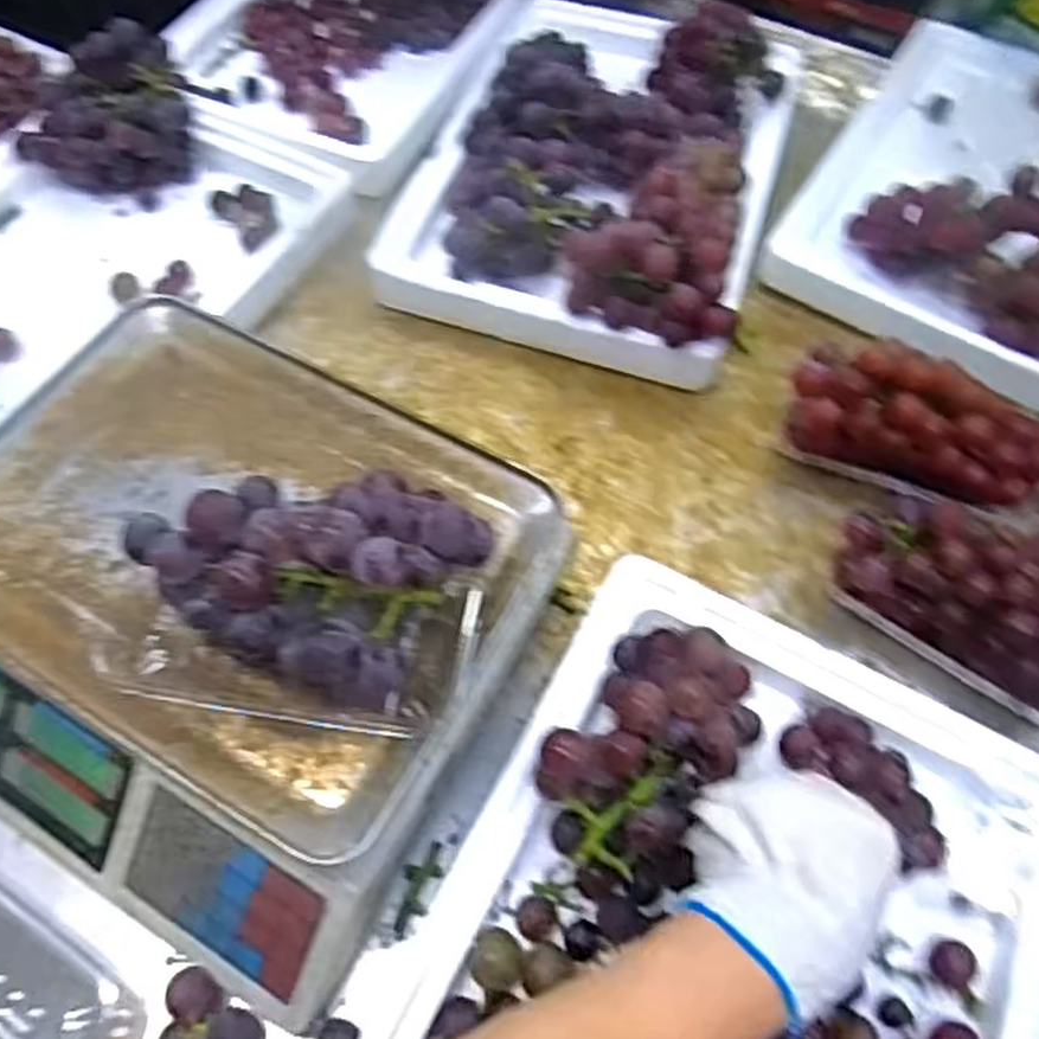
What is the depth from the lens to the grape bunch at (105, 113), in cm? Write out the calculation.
Opposite edges: (159, 36), (68, 187)
True span across the view ≈ 15.9 cm
Span in pixels = √((159 − 68)² + (187 − 36)²) = 176 px
Focal length ≈ 870 px
Depth = focal length × true span / span in pixels = 870 × 15.9 / 176 = 78.6 cm
